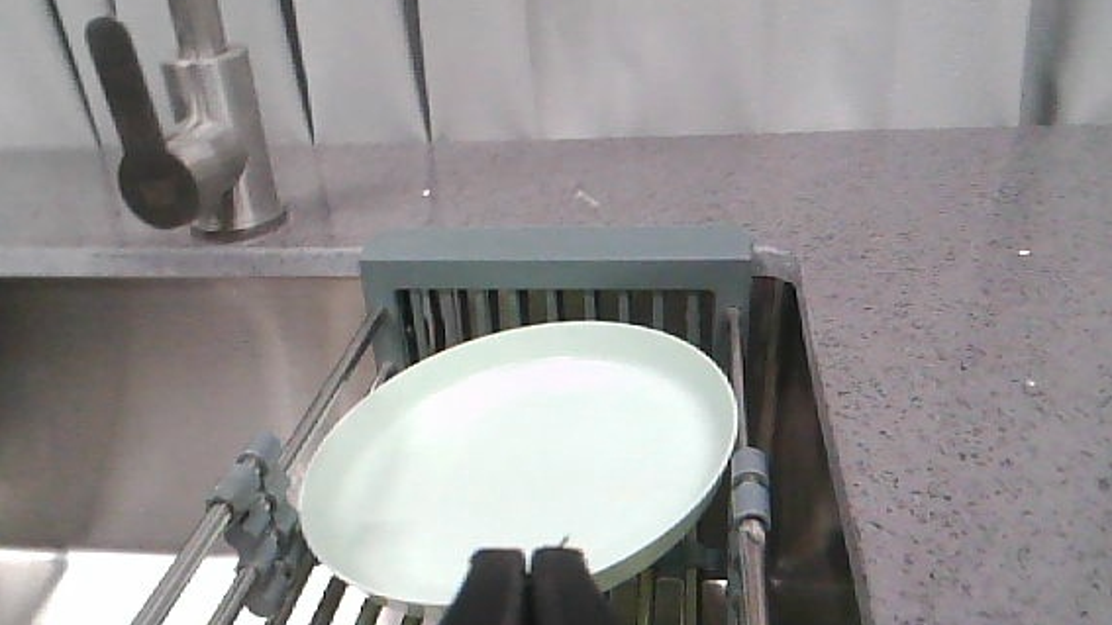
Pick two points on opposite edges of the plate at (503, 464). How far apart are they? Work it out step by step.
Real size: about 16.8 cm
Edges: (303, 488), (734, 438)
Apparent size = sqrt((734 - 303)^2 + (488 - 438)^2) = 434 px
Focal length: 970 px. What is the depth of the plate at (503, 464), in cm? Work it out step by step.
Depth = focal length * real size / apparent size = 970 * 16.8 / 434 = 37.5 cm
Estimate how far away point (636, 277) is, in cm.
44.9
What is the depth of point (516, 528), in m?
0.364
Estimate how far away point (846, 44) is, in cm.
56.4
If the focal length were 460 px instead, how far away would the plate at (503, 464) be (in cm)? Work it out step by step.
Depth = focal length * real size / apparent size = 460 * 16.8 / 434 = 17.8 cm
